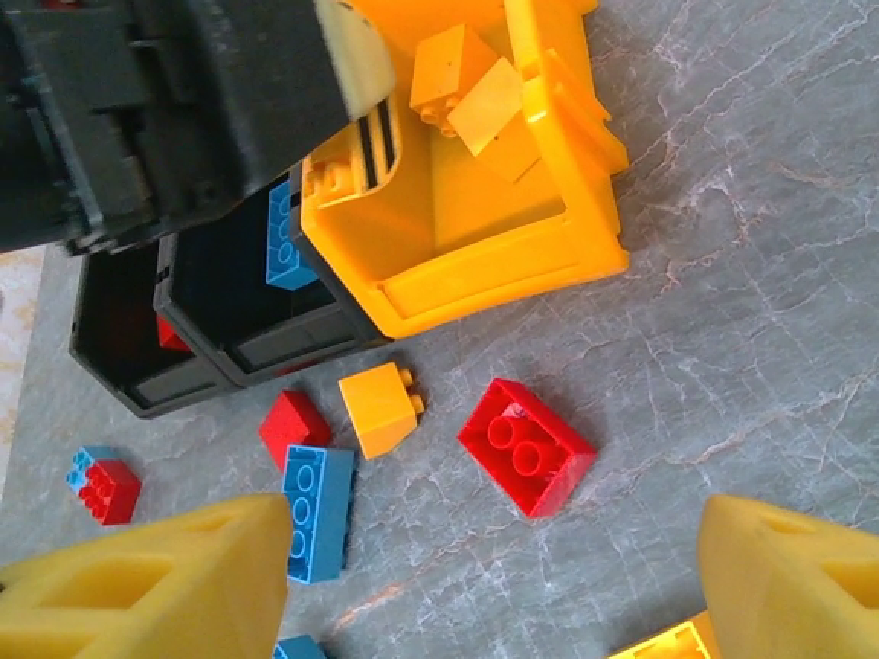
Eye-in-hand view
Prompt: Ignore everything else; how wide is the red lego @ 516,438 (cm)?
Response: That'd be about 3.5 cm.

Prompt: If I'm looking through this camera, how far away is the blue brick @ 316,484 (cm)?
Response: The depth is 30.1 cm.

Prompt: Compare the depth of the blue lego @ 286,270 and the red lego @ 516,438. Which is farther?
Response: The blue lego is the more distant one.

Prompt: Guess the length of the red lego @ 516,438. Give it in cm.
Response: 5.0 cm end to end.

